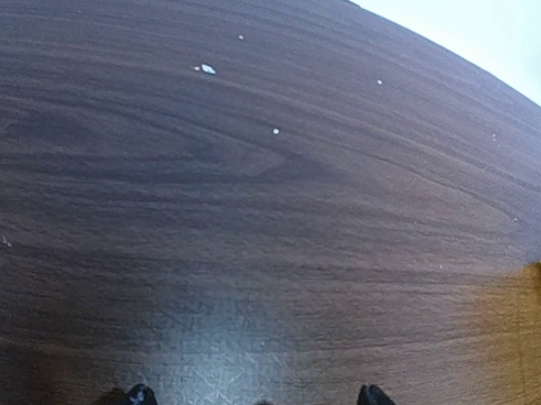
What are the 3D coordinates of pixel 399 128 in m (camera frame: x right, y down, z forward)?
(0.090, -0.052, 0.245)

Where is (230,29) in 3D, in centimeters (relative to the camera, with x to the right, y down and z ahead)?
(-2.6, -11.8, 23.2)

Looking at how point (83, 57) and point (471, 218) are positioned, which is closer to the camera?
point (83, 57)

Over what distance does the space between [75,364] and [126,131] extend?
10.3 cm

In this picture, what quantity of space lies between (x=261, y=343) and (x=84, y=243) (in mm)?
77

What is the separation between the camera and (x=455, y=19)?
385 millimetres

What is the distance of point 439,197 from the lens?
22.3cm

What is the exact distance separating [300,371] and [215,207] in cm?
7.6

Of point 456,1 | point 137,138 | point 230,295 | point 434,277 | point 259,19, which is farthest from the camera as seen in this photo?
point 456,1

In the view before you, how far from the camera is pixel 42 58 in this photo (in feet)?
0.532

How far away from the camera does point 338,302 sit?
156mm

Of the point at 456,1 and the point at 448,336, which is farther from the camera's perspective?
the point at 456,1

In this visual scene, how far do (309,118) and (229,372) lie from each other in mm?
146

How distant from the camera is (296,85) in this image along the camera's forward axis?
0.225 meters

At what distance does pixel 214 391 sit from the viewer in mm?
118

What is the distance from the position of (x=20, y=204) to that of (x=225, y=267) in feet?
0.286

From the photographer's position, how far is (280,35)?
9.85 inches

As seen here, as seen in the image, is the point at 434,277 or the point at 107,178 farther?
the point at 434,277

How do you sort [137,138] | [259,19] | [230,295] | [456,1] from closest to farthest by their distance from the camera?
[230,295] → [137,138] → [259,19] → [456,1]

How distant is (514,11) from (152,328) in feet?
1.712

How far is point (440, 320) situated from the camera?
0.172 meters

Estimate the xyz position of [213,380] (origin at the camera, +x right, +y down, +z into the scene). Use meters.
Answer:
(-0.020, 0.063, 0.120)

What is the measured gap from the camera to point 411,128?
0.252m
